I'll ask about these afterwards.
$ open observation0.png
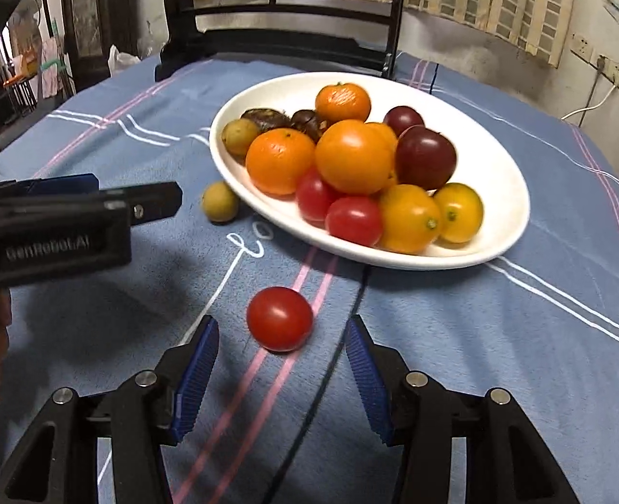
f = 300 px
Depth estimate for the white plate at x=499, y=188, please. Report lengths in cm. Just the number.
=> 20.6
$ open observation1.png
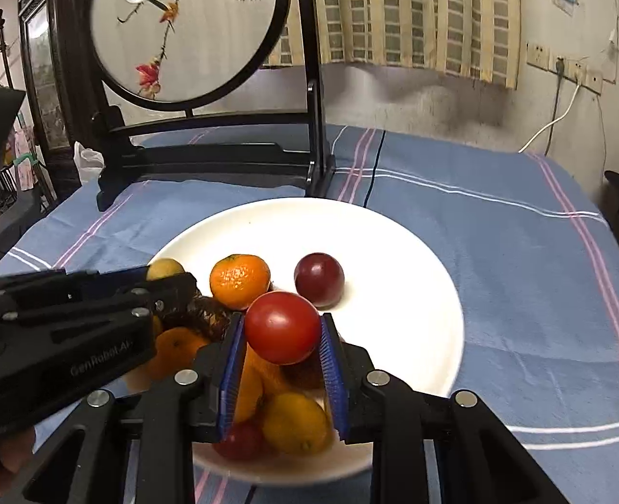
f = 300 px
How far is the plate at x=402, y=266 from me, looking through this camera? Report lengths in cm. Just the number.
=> 24.7
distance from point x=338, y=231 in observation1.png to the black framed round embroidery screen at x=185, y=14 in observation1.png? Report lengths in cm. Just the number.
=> 31.3
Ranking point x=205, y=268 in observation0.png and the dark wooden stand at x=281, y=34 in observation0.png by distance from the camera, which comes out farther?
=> dark wooden stand at x=281, y=34 in observation0.png
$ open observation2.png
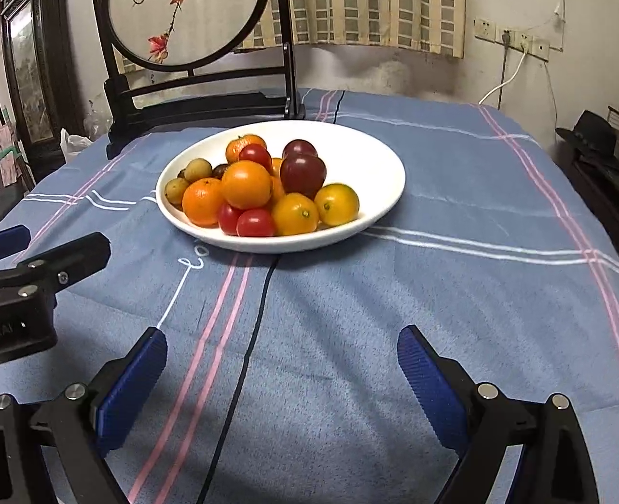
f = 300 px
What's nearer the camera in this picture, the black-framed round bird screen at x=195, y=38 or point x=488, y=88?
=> black-framed round bird screen at x=195, y=38
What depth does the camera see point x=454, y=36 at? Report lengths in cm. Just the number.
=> 67.1
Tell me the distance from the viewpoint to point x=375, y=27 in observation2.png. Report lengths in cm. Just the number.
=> 78.1
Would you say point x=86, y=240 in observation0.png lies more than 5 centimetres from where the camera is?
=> yes
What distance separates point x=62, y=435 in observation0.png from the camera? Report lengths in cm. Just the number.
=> 4.2
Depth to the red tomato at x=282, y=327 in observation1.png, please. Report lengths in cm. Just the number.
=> 10.5
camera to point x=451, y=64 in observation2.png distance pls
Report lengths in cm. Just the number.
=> 84.3
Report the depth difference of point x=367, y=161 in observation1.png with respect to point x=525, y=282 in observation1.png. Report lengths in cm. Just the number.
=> 18.3
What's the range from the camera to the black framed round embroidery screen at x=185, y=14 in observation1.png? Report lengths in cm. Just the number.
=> 24.5
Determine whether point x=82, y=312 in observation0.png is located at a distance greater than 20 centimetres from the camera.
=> no
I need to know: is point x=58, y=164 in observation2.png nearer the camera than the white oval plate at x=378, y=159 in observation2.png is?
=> no
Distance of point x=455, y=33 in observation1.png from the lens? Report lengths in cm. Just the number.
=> 54.2
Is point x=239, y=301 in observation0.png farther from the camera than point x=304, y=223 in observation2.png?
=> no
